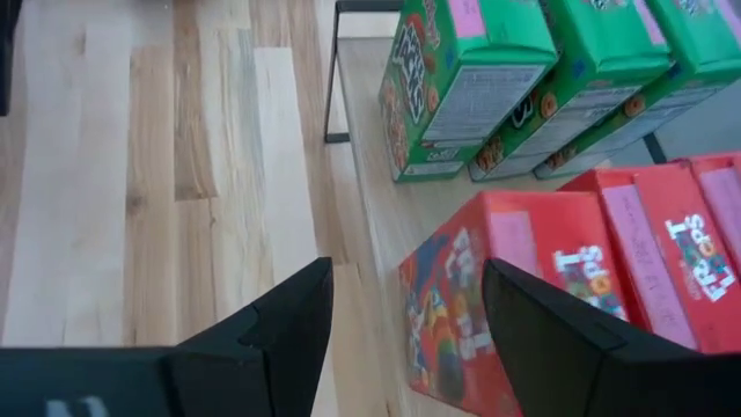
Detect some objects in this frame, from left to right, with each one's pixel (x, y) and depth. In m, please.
1. green cereal box: [455, 70], 0.147 m
2. red cereal box: [560, 239], 0.116 m
3. green cereal box: [610, 50], 0.152 m
4. red cereal box: [679, 283], 0.119 m
5. green cereal box: [703, 36], 0.163 m

